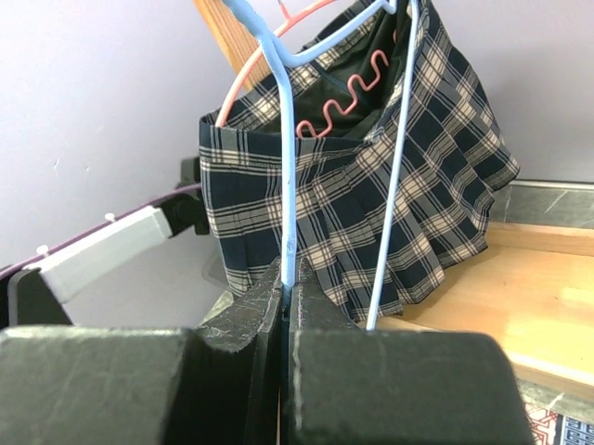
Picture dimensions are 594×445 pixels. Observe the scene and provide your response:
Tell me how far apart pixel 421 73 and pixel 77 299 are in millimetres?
728

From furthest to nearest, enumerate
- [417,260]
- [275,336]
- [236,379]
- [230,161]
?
[417,260]
[230,161]
[275,336]
[236,379]

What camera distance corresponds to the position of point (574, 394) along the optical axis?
0.453m

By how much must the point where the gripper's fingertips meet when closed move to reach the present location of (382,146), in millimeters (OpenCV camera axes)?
(103, -110, 303)

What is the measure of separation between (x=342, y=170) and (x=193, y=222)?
0.854 feet

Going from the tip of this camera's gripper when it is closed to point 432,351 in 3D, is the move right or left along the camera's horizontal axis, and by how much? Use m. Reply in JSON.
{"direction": "right", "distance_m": 0.017}

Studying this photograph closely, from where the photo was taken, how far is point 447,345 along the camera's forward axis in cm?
3.3

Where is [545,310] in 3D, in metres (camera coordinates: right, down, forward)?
(0.361, 0.134, 0.540)

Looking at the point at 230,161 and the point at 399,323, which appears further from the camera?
the point at 399,323

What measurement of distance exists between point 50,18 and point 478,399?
32.92 inches

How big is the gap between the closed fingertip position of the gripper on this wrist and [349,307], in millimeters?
446

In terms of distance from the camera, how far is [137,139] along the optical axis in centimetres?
75.2

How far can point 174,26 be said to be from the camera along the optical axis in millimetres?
781

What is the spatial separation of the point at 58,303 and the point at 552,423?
62.1cm

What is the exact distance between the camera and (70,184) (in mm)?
675

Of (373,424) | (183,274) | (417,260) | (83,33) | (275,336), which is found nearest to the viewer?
(373,424)

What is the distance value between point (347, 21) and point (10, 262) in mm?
676

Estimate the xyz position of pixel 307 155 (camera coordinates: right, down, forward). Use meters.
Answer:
(0.004, -0.072, 0.401)

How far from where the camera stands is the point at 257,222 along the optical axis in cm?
43.0

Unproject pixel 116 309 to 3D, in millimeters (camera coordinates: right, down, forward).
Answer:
(-392, 185, 756)

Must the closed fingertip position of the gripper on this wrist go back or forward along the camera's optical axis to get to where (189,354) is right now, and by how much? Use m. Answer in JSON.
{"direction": "back", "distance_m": 0.115}

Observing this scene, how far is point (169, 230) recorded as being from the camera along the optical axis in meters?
0.545

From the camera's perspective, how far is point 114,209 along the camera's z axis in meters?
0.735

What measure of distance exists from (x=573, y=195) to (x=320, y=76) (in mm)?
512

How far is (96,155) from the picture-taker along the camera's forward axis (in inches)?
27.61

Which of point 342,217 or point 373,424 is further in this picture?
point 342,217

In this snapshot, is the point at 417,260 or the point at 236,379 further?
the point at 417,260
